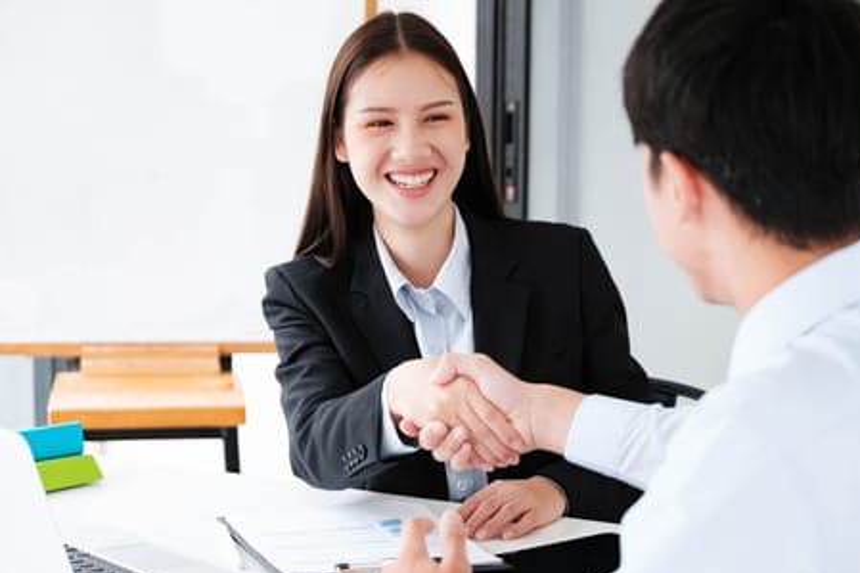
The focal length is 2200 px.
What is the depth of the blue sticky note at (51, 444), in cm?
234.2
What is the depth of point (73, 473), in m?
2.345
